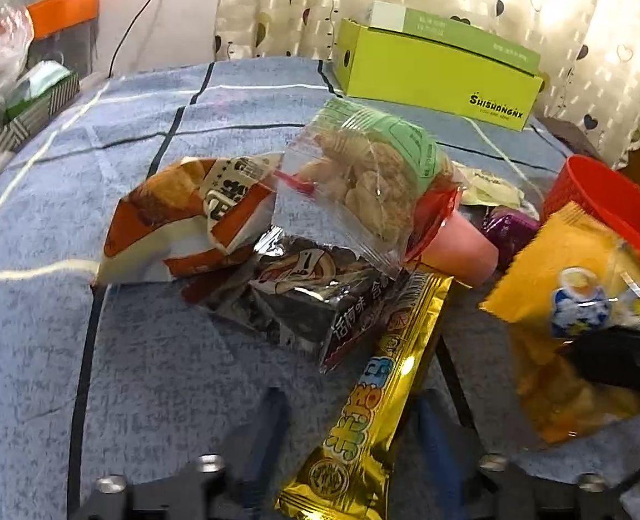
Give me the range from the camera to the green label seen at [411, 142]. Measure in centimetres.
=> around 13.0 centimeters
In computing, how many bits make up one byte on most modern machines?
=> Eight bits
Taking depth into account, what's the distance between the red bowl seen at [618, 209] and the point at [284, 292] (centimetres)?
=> around 37.8 centimeters
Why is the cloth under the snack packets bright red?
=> The cloth isn't red; it is greyish blue with dark and pale lines.
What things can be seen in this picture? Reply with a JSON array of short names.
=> ["gold snack wrapper", "orange and white packet", "dark shiny packet", "clear packet with green label", "yellow packet", "purple packet", "pink object", "red container", "yellow-green box", "blue cloth with lines", "patterned curtain", "black gripper jaws"]
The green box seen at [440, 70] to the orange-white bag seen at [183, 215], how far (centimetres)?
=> around 38.1 centimeters
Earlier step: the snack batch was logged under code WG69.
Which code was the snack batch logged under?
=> WG69
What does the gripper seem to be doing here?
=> It seems to be reaching towards a pile of snack packets, perhaps to pick one up.
